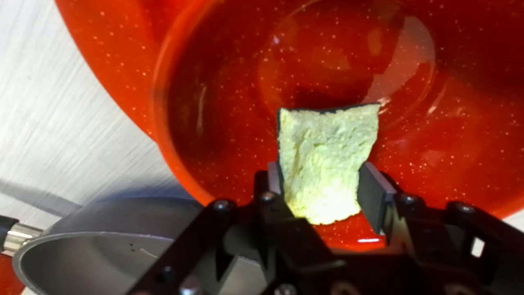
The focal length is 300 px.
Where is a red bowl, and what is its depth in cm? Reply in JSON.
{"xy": [424, 56], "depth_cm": 15.2}
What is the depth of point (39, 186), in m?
0.271
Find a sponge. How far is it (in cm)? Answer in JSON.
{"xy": [328, 137], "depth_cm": 15.3}
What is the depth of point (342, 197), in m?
0.164
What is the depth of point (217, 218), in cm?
11.2
